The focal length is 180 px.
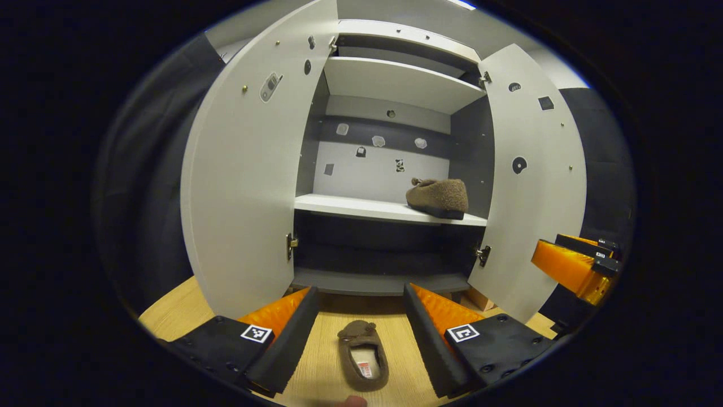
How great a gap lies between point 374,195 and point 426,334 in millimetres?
617

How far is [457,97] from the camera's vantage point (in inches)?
18.25

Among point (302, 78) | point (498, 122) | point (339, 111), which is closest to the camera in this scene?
point (302, 78)

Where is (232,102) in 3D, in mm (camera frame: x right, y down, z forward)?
(-117, -106, 108)

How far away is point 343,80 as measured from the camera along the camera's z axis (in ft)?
1.591

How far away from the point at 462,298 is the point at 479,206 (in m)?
0.329

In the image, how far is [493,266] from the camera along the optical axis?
1.072 feet

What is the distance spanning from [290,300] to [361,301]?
42.1cm

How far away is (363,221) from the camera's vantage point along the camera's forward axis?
66.4cm

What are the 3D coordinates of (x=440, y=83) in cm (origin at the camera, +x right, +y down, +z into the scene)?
(25.5, -43.7, 41.4)

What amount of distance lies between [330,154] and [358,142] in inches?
4.54

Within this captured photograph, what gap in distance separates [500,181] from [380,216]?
33.0cm

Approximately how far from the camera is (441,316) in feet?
0.293

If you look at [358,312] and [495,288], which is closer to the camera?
[495,288]

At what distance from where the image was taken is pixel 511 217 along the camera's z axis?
30.7cm

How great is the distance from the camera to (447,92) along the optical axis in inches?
17.97

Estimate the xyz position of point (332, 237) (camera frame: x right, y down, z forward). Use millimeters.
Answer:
(-106, 142, 677)

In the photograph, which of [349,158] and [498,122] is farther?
[349,158]

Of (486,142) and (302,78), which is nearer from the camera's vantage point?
(302,78)

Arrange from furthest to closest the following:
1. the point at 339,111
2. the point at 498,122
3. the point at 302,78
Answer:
the point at 339,111 → the point at 498,122 → the point at 302,78

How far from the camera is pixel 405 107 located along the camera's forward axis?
607 millimetres

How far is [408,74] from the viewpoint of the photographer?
0.407 m

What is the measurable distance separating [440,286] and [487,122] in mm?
547
